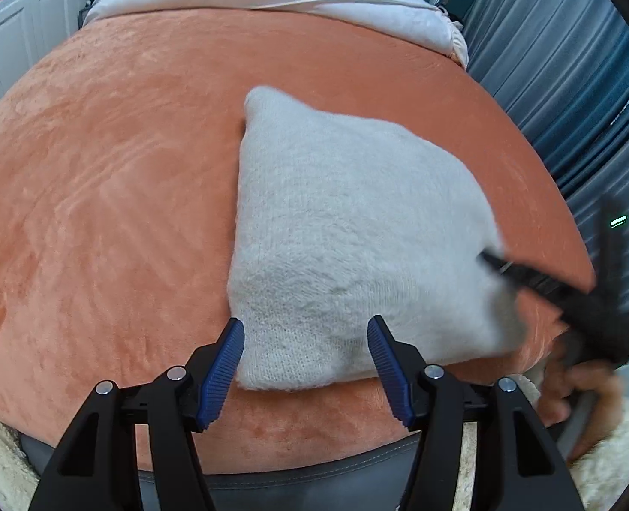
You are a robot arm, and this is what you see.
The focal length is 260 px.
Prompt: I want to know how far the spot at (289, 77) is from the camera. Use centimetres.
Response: Around 34.8cm.

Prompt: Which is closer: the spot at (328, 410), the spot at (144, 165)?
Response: The spot at (328, 410).

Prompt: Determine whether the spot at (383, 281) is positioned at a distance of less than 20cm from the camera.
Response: Yes.

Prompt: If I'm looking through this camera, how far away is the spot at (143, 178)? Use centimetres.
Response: Around 19.7cm.

